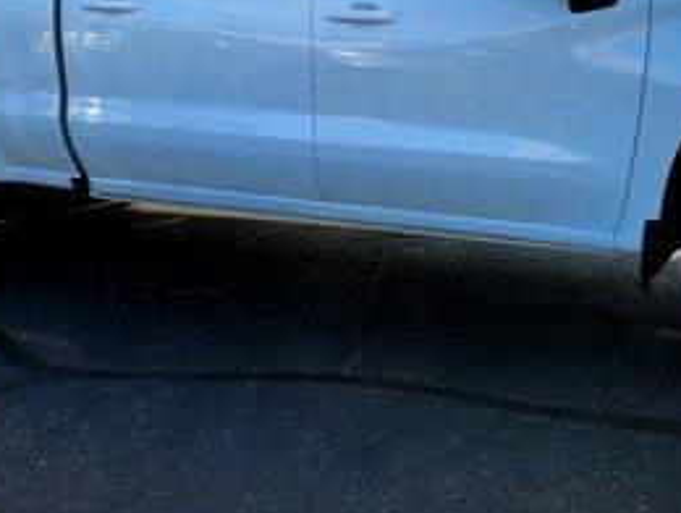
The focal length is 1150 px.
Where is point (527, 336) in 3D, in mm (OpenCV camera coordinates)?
(761, 321, 4660)

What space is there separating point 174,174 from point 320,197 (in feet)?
2.29

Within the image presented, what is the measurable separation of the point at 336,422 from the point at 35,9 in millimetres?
2312

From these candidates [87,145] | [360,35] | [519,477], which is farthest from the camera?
[87,145]

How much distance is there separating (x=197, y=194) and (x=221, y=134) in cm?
35

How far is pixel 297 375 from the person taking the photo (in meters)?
4.39

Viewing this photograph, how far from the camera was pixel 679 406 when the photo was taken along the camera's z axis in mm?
3944

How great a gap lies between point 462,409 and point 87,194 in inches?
84.2

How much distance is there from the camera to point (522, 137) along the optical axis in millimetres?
4094

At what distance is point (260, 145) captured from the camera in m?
4.58

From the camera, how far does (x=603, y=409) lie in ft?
13.0

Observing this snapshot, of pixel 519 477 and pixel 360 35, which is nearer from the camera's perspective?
pixel 519 477

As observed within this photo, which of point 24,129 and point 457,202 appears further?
point 24,129

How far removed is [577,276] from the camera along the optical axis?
534cm

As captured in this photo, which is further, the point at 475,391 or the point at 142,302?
the point at 142,302

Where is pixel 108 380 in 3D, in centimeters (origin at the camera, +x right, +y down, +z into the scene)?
(-86, 46, 444)

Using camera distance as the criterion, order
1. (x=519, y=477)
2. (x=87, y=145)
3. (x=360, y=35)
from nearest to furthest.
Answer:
1. (x=519, y=477)
2. (x=360, y=35)
3. (x=87, y=145)

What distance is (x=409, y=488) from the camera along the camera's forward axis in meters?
3.53

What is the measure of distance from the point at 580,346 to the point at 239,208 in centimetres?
150

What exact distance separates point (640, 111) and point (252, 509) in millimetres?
1832

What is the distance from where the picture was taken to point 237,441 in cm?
389

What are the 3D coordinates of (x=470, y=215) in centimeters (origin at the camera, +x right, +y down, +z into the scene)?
(49, -15, 431)

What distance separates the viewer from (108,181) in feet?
16.7
